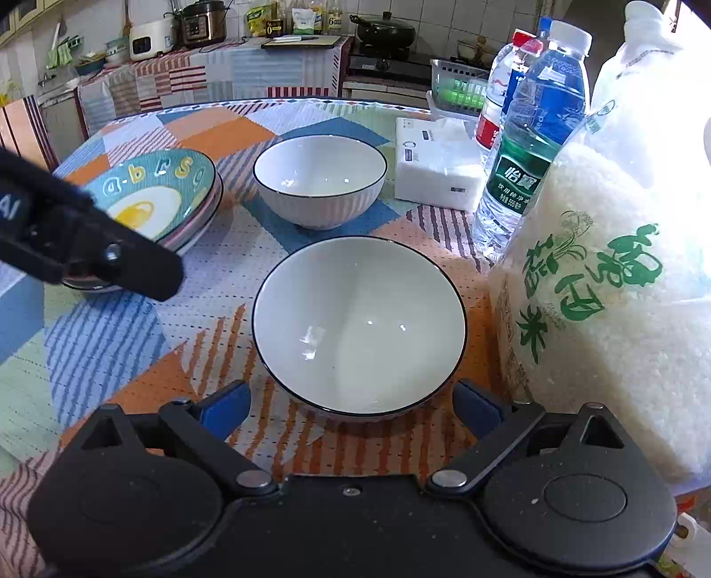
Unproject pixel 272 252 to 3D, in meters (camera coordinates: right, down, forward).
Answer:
(-0.069, -0.051, 0.285)

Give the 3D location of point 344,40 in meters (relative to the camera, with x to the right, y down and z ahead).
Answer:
(-0.026, -1.113, 1.039)

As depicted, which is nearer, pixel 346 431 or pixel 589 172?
pixel 589 172

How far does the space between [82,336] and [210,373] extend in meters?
0.14

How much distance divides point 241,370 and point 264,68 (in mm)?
1284

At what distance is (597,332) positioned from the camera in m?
0.10

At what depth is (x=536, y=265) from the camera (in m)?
0.14

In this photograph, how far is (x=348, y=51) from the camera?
3.321 ft

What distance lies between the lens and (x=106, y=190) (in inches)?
11.55

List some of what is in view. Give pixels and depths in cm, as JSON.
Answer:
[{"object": "plastic basket", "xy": [460, 91], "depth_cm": 37.4}, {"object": "teal fried-egg plate", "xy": [156, 200], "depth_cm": 29.3}, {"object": "tissue pack", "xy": [438, 167], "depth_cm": 30.3}]

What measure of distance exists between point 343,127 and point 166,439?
0.49m

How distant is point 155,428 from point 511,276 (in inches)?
7.35

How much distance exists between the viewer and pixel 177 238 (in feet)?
0.77

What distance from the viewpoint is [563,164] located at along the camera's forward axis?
14.4 cm

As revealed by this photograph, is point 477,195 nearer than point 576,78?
No

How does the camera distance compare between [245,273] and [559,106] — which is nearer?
[559,106]

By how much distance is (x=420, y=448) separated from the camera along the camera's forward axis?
0.19m

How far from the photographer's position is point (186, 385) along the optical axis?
206 mm
